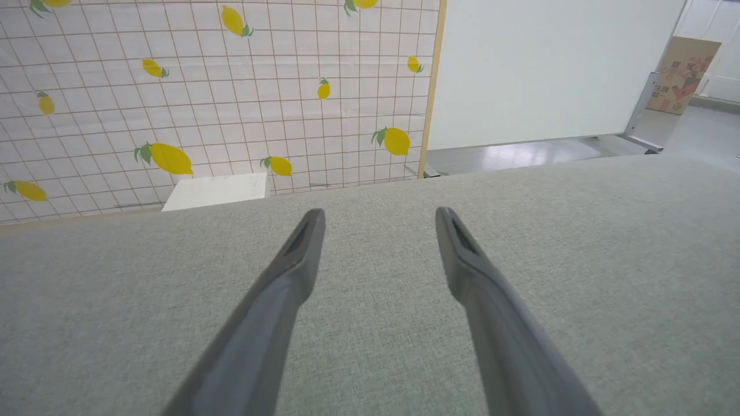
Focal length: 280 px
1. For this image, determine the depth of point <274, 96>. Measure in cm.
approximately 68.0 cm
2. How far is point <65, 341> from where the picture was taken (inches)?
approximately 5.9 in
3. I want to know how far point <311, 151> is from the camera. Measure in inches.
approximately 30.7 in
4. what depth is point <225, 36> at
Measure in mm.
approximately 589 mm
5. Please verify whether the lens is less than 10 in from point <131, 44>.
no
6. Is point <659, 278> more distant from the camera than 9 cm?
yes
